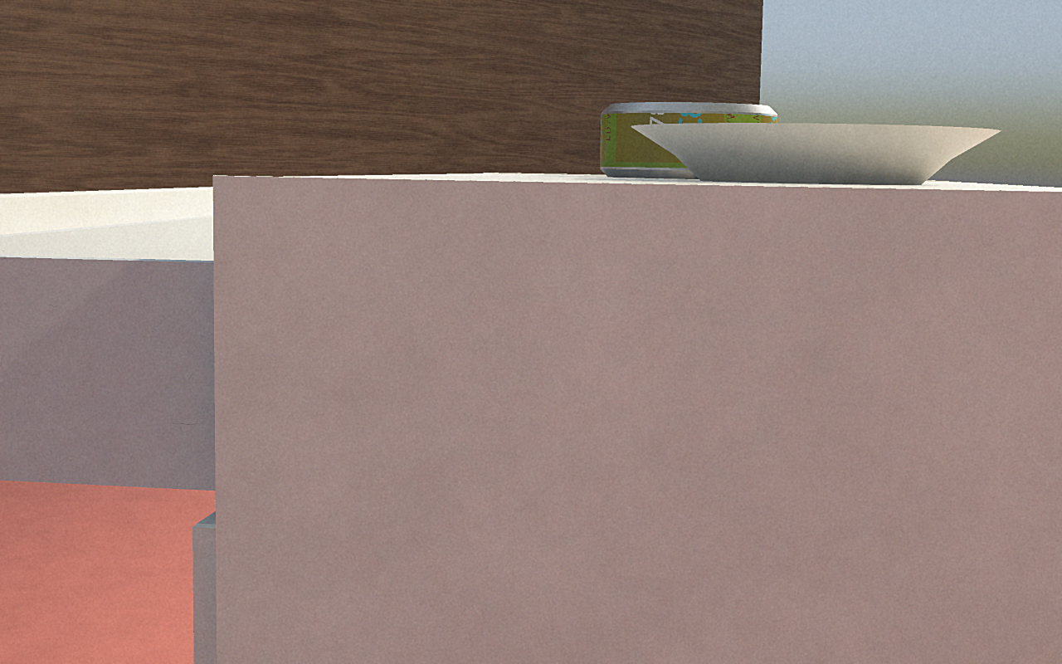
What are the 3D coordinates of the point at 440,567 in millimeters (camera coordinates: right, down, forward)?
(-25, 66, 402)

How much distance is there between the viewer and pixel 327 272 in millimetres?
397

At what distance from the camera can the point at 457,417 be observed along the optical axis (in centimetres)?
39.7

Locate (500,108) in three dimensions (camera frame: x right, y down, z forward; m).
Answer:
(-0.105, -0.777, 4.975)

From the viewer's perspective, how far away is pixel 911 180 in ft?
1.748

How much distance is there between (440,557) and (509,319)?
0.070 m

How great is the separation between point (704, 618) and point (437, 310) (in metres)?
0.112

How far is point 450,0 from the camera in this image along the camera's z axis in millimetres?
4755

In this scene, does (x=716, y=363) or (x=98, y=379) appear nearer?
(x=716, y=363)

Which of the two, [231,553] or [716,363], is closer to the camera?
[716,363]

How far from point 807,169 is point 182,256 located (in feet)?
1.098

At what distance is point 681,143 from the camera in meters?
0.535

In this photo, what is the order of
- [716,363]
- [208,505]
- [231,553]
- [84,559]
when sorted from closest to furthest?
[716,363] < [231,553] < [84,559] < [208,505]

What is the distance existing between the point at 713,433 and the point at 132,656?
111.5 centimetres

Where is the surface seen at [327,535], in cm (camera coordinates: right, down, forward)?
(-5.8, 5.8, 40.6)

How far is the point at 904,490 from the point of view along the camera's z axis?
0.382 meters

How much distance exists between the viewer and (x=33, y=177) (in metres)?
3.735

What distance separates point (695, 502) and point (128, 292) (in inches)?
6.92

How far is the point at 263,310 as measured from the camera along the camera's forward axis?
401mm

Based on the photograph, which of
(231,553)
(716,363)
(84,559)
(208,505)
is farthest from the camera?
(208,505)

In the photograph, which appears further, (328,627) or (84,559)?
(84,559)

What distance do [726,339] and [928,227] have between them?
0.060 meters

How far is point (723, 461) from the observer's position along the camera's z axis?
38.8cm
